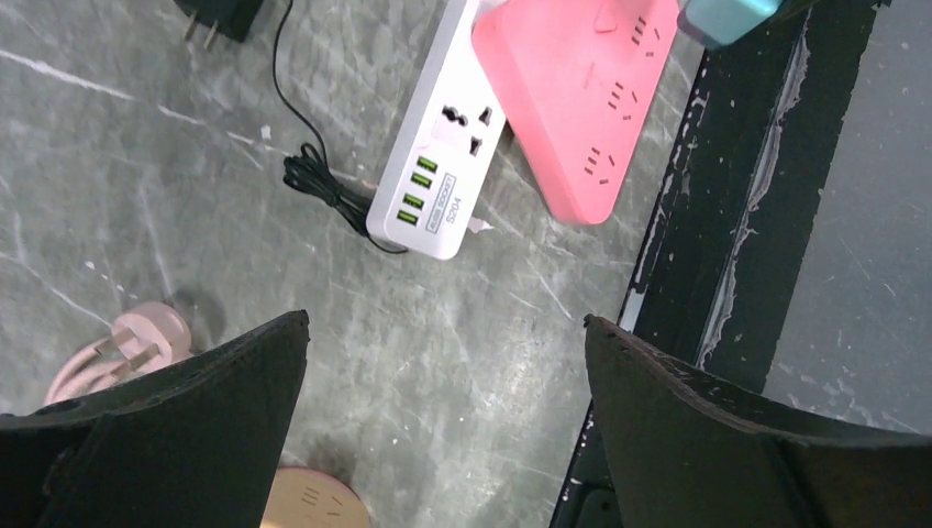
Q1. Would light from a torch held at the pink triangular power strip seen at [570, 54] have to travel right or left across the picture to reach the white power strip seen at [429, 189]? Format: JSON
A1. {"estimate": "left"}

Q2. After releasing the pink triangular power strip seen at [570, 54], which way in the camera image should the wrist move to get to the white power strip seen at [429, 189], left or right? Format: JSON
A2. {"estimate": "left"}

